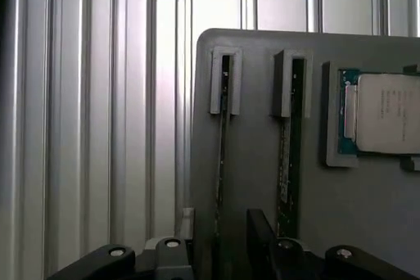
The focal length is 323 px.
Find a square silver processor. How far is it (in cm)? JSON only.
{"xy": [390, 114], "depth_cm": 17.1}
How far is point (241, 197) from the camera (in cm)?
18.5
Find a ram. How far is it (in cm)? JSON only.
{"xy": [222, 159], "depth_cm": 17.6}
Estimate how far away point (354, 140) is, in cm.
17.3
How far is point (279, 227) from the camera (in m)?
0.180
